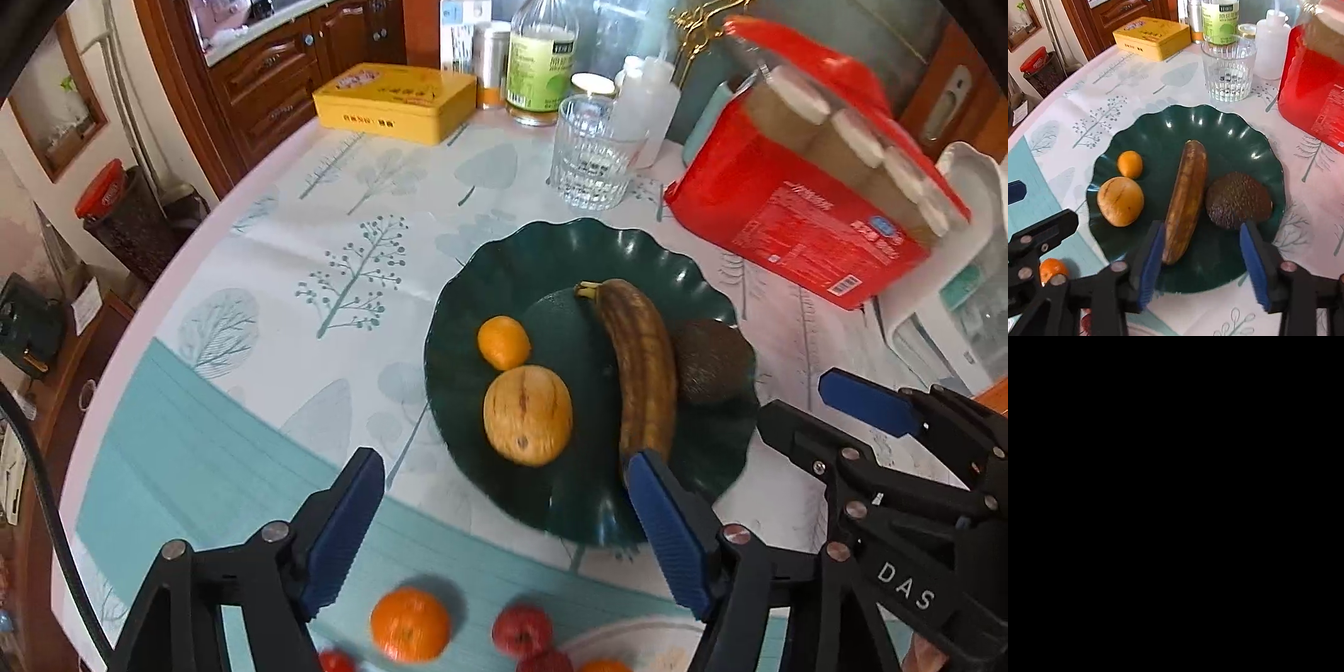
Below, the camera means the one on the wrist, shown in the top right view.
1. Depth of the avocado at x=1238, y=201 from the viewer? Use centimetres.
The camera is 19 cm from the avocado at x=1238, y=201.
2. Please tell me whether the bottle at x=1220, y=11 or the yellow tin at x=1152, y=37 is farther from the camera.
The yellow tin is the farther one.
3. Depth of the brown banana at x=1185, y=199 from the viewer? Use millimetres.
201 mm from the camera.
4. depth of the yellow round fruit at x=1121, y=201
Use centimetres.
Maybe 22 cm.
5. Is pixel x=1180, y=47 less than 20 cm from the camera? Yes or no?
No
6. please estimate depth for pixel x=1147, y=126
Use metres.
Close to 0.30 m.
